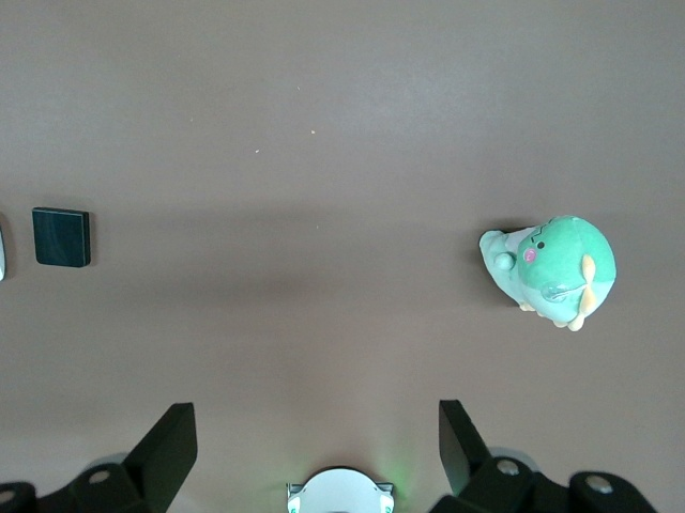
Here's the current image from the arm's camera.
Estimate how far from the lens the spot at pixel (394, 386) is.
=> Approximately 0.683 m
Work out which of the spot at pixel (107, 30) and the spot at pixel (527, 421) is closer to the camera.
=> The spot at pixel (107, 30)
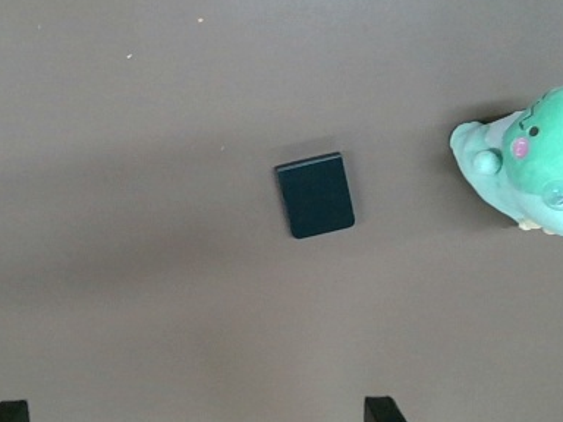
Estimate how far from the lens the spot at pixel (553, 62) is.
=> Approximately 0.599 m
